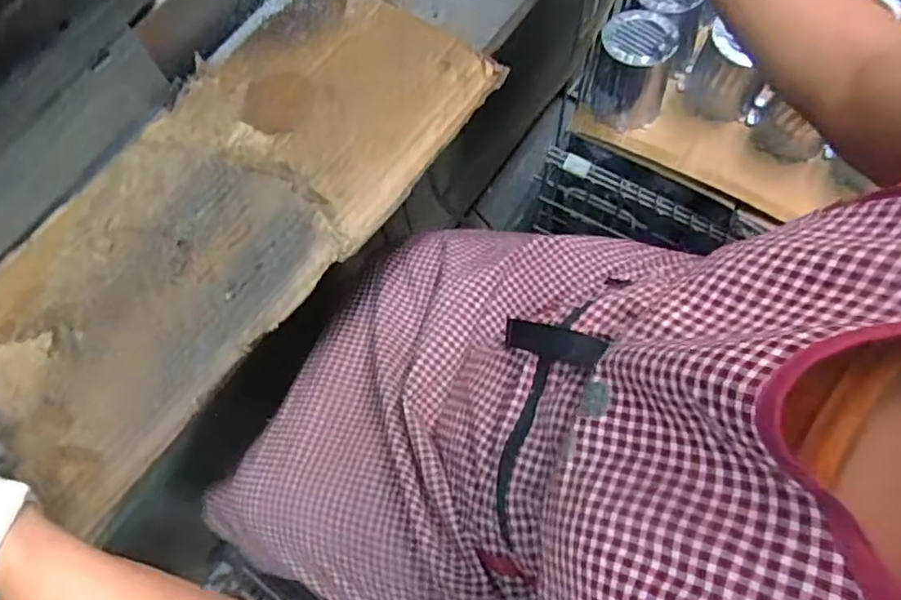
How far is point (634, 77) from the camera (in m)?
0.721
